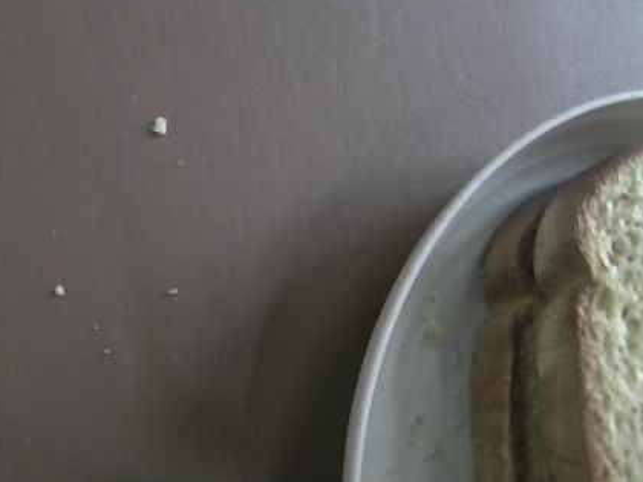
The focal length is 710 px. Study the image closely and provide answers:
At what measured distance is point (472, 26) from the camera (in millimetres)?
202

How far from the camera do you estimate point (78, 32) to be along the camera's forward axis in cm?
15.9

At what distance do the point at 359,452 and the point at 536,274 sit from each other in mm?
61

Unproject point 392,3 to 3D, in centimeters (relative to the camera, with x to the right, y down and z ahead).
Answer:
(1.9, -6.4, 19.2)

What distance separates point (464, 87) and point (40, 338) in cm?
12.8

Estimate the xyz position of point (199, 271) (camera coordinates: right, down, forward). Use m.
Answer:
(-0.029, 0.007, 0.169)

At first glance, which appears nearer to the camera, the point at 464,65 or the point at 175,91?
the point at 175,91

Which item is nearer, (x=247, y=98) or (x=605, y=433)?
(x=605, y=433)

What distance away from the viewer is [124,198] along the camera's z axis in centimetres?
16.2

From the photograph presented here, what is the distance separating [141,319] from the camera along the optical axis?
16.3 cm

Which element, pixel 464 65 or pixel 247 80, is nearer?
pixel 247 80

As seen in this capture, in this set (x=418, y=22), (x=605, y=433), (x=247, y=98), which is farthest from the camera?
(x=418, y=22)

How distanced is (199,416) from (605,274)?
0.10 metres

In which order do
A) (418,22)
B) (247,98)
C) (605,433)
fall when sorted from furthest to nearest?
(418,22)
(247,98)
(605,433)

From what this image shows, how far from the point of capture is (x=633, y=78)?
0.738 feet

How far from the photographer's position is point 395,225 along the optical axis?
19.0 cm

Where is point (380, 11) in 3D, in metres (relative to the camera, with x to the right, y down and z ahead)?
(0.016, -0.061, 0.190)

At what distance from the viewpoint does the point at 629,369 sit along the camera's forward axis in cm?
15.8

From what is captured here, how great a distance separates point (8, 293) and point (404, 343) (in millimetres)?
95

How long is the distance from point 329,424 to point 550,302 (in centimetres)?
6.1

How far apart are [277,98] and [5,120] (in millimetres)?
64

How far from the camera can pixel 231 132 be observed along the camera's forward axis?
17.3 centimetres

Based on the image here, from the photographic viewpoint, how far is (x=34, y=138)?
15.5cm
